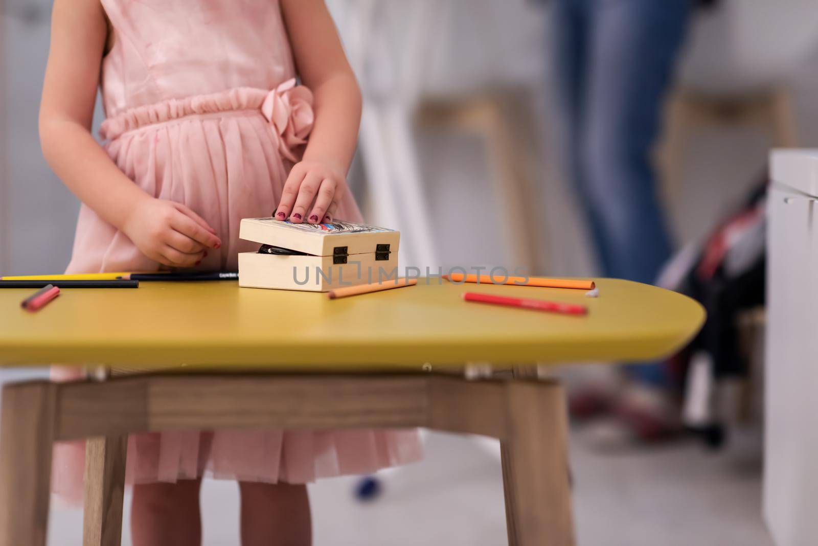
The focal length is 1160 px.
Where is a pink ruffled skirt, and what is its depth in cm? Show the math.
Location: (222, 193)
Edge pixels: (179, 101), (248, 480)
Apparent size = √((248 - 179)² + (480 - 101)²) = 385 px
Actual size ≈ 42.8 cm
Depth = focal length · actual size / apparent size = 1160 · 42.8 / 385 = 129.0 cm
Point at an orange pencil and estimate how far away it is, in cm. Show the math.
Location: (522, 281)
Edge pixels: (444, 276), (595, 285)
Apparent size = √((595 - 444)² + (285 - 276)²) = 151 px
Actual size ≈ 14.4 cm
Depth = focal length · actual size / apparent size = 1160 · 14.4 / 151 = 110.6 cm
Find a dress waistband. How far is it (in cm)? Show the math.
Location: (270, 105)
Edge pixels: (103, 122), (313, 111)
Apparent size = √((313 - 103)² + (122 - 111)²) = 210 px
Actual size ≈ 23.4 cm
Depth = focal length · actual size / apparent size = 1160 · 23.4 / 210 = 129.3 cm
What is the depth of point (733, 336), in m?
2.141
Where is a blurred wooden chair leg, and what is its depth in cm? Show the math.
Location: (500, 160)
Edge pixels: (466, 98), (536, 265)
Apparent size = √((536 - 466)² + (265 - 98)²) = 181 px
Actual size ≈ 46.0 cm
Depth = focal length · actual size / apparent size = 1160 · 46.0 / 181 = 294.8 cm
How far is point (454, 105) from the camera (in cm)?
302.7
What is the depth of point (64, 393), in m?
0.920
